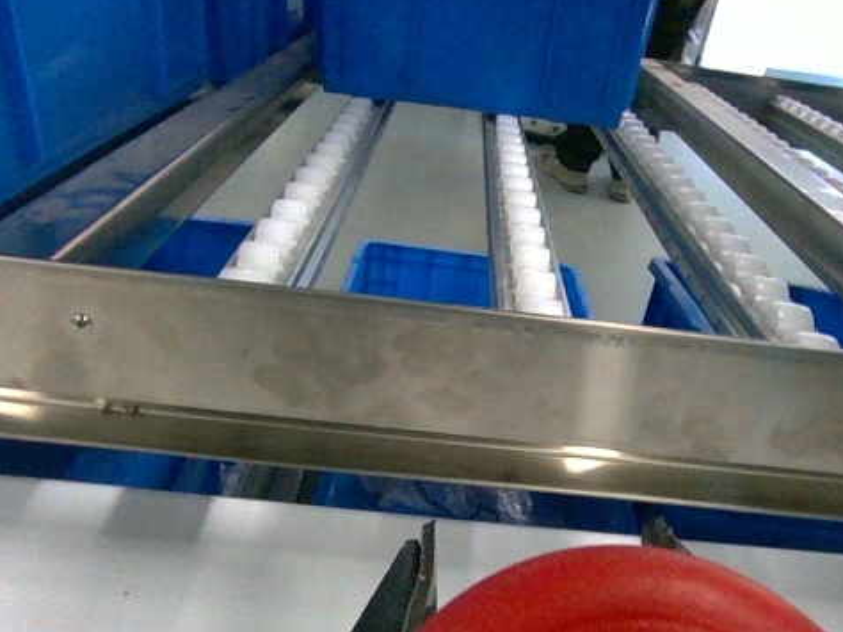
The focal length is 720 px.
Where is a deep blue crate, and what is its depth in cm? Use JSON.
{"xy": [527, 40], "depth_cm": 70.6}
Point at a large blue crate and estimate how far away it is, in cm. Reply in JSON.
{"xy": [20, 66], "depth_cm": 37.0}
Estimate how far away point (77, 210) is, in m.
0.35
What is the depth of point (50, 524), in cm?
40.5
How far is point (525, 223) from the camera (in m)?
0.51
